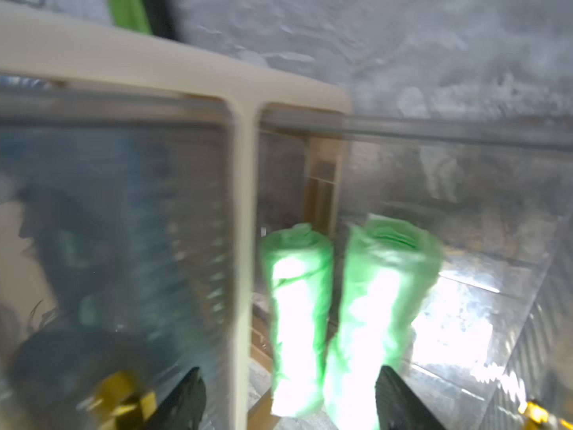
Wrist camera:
Report fingertip-to-bright green roll seen at (294, 250) range. No need to be exact.
=> 5 cm
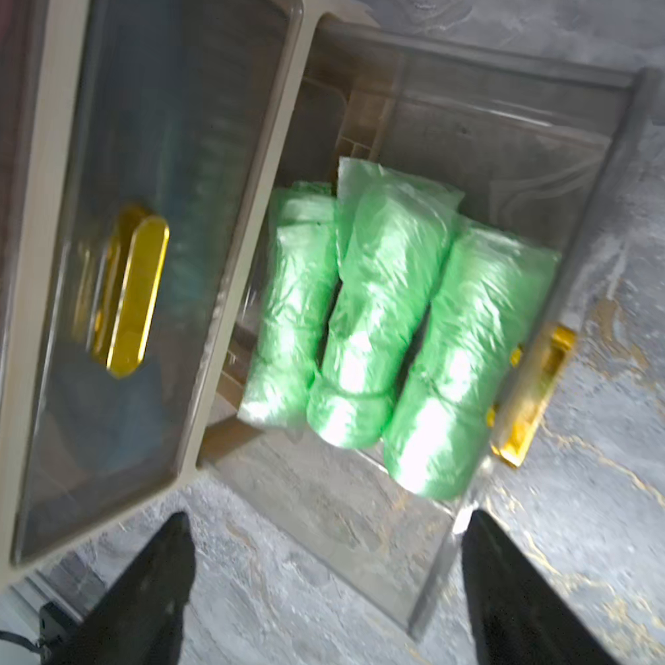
Report fingertip-to-gold handle seen at (142, 232) range. No need to be exact.
=> 9 cm
